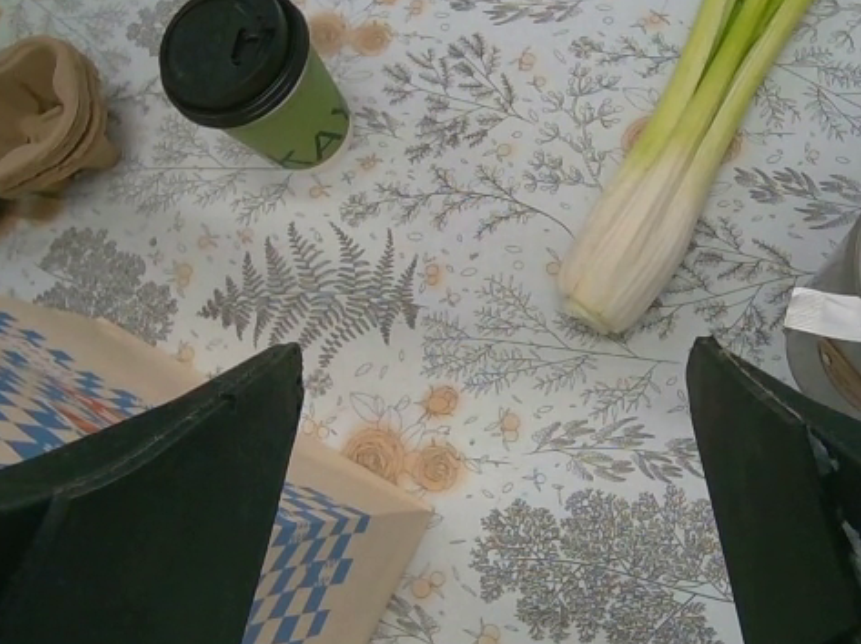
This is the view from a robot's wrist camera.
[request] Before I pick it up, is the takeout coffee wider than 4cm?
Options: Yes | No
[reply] Yes
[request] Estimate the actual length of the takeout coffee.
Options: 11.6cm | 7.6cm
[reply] 11.6cm
